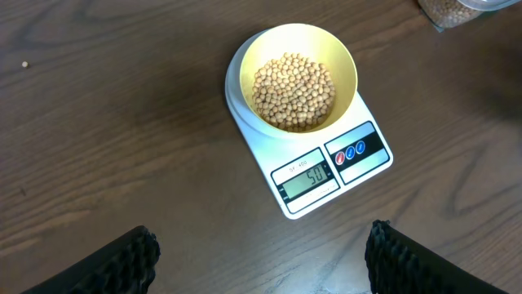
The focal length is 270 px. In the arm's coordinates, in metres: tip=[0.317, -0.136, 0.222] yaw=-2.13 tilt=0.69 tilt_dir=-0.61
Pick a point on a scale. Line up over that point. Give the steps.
Scale: at (269, 155)
Where the gripper would land: (253, 219)
Offset right in the image ≈ 0.017 m
Offset up in the image ≈ 0.073 m
Image right, in the arm's axes = (cos(yaw), sin(yaw)) = (cos(-2.13), sin(-2.13)) = (-0.531, -0.848)
Image up, in the arm's axes = (-sin(yaw), cos(yaw)) = (0.848, -0.531)
Move = offset right * image right + offset up * image up = 0.017 * (-0.531, -0.848) + 0.073 * (0.848, -0.531) = (0.053, -0.053) m
New position = tip + move = (0.317, -0.136) + (0.053, -0.053) = (0.370, -0.189) m
Length of the move = sqrt(0.053^2 + (-0.053)^2) = 0.075 m
Already lined up (within 0.02 m)? 0.075 >= 0.02, so no
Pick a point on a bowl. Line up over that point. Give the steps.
Bowl: at (347, 69)
Where the gripper would land: (253, 219)
Offset right in the image ≈ 0.096 m
Offset up in the image ≈ 0.156 m
Image right, in the arm's axes = (cos(yaw), sin(yaw)) = (cos(-2.13), sin(-2.13)) = (-0.531, -0.848)
Image up, in the arm's axes = (-sin(yaw), cos(yaw)) = (0.848, -0.531)
Move = offset right * image right + offset up * image up = 0.096 * (-0.531, -0.848) + 0.156 * (0.848, -0.531) = (0.081, -0.164) m
New position = tip + move = (0.317, -0.136) + (0.081, -0.164) = (0.398, -0.300) m
Length of the move = sqrt(0.081^2 + (-0.164)^2) = 0.183 m
Already lined up (within 0.02 m)? 0.183 >= 0.02, so no
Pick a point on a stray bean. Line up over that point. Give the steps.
Stray bean: at (26, 63)
Where the gripper would land: (253, 219)
Offset right in the image ≈ -0.301 m
Offset up in the image ≈ 0.195 m
Image right, in the arm's axes = (cos(yaw), sin(yaw)) = (cos(-2.13), sin(-2.13)) = (-0.531, -0.848)
Image up, in the arm's axes = (-sin(yaw), cos(yaw)) = (0.848, -0.531)
Move = offset right * image right + offset up * image up = -0.301 * (-0.531, -0.848) + 0.195 * (0.848, -0.531) = (0.325, 0.152) m
New position = tip + move = (0.317, -0.136) + (0.325, 0.152) = (0.642, 0.016) m
Length of the move = sqrt(0.325^2 + 0.152^2) = 0.359 m
Already lined up (within 0.02 m)? 0.359 >= 0.02, so no
